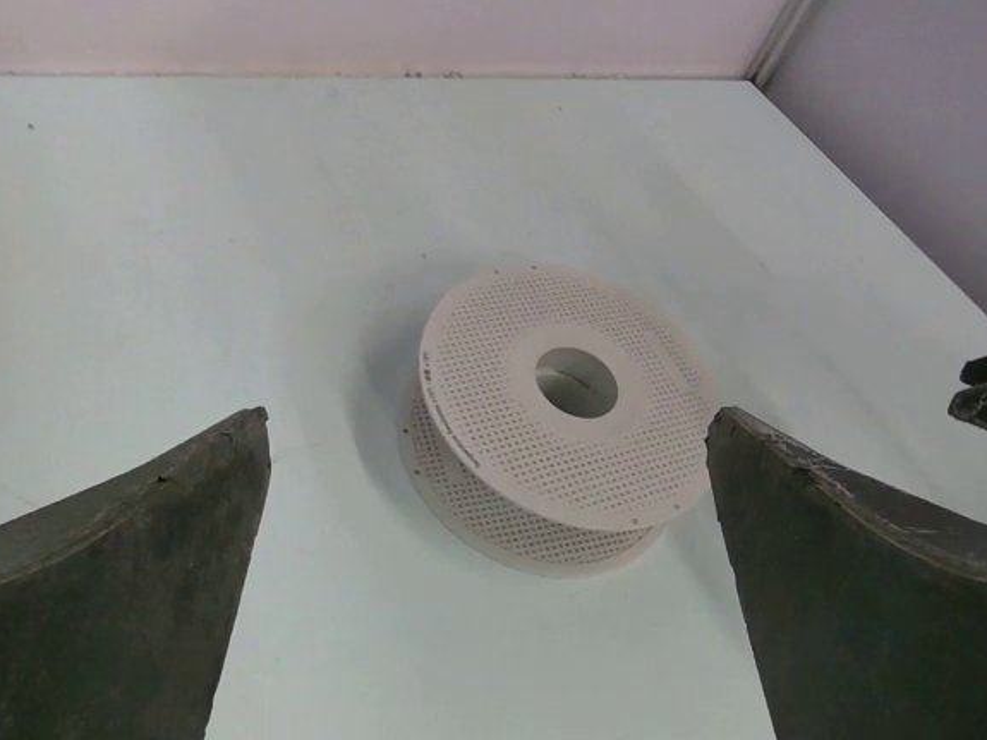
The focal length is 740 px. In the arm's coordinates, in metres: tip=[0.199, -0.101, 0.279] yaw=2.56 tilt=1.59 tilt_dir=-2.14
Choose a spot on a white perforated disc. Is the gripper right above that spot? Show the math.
White perforated disc: at (601, 469)
Where the gripper would land: below the picture
Offset right in the picture ≈ 0.121 m
Offset up in the picture ≈ 0.132 m
Picture right, in the arm's axes = (cos(yaw), sin(yaw)) = (cos(2.56), sin(2.56)) = (-0.836, 0.549)
Picture up, in the arm's axes = (-sin(yaw), cos(yaw)) = (-0.549, -0.836)
Move = offset right × picture right + offset up × picture up = 0.121 × (-0.836, 0.549) + 0.132 × (-0.549, -0.836) = (-0.174, -0.044) m
Goal = tip + move = (0.199, -0.101) + (-0.174, -0.044) = (0.025, -0.145) m
Length of the move = √((-0.174)² + (-0.044)²) = 0.179 m
Lined up (within 0.02 m)? 0.179 ≥ 0.02, so no
